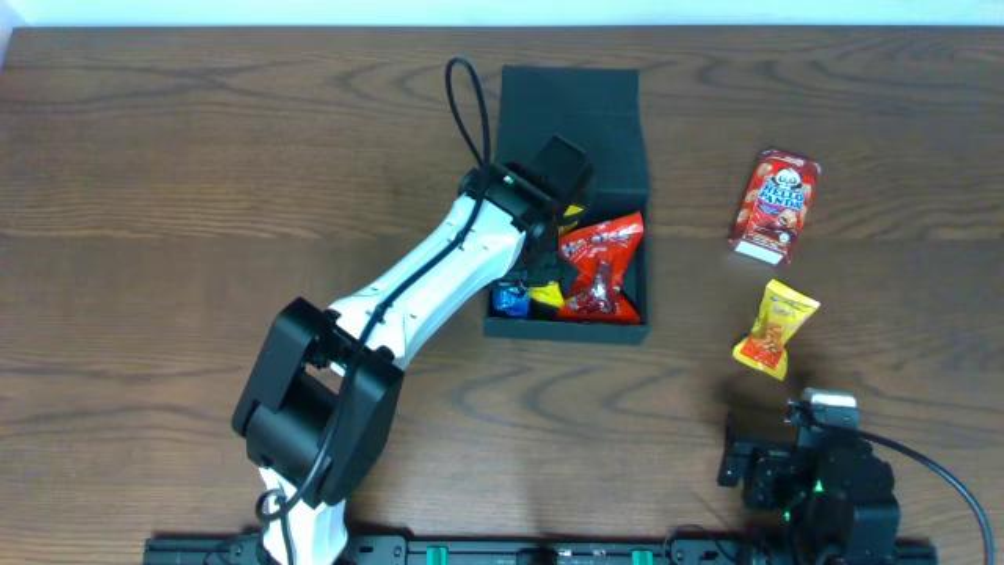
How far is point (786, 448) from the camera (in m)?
0.690
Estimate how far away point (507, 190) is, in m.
0.604
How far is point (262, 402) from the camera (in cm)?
48.6
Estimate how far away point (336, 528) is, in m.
0.657
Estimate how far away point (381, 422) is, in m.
0.485
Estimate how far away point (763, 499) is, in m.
0.701
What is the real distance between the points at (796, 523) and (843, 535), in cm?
8.1
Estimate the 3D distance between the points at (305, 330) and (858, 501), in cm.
42.9
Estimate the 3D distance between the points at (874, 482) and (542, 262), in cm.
37.6
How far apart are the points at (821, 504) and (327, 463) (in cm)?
39.2
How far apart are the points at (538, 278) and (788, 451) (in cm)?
30.1
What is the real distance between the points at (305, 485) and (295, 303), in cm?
12.8
